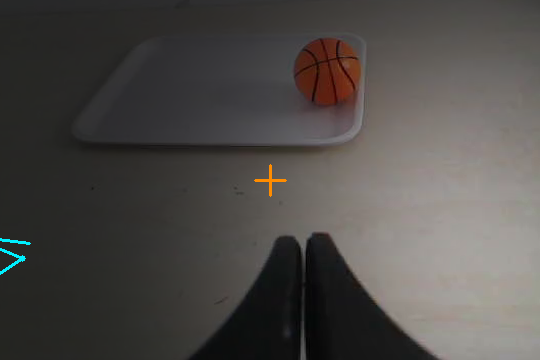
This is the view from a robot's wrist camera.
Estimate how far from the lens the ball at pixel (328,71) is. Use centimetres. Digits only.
42.4
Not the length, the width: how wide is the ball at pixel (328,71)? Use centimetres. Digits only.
5.8
